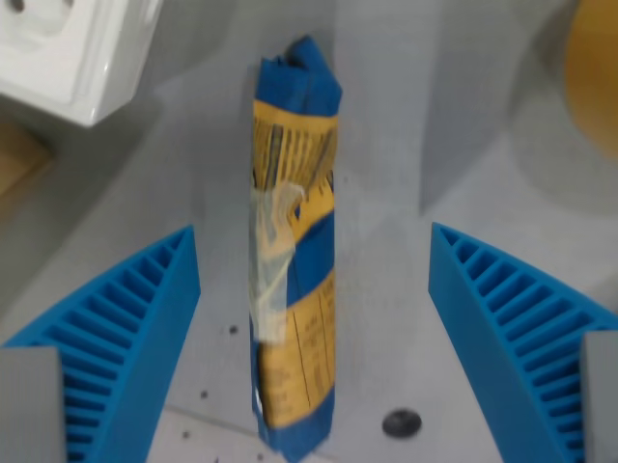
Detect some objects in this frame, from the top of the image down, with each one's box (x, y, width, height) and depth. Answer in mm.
yellow round object: [566, 0, 52, 157]; 183 mm
white plastic power socket: [0, 0, 162, 126]; 151 mm
blue and yellow wrapper: [249, 38, 93, 425]; 167 mm
brown cardboard box: [0, 122, 51, 96]; 190 mm

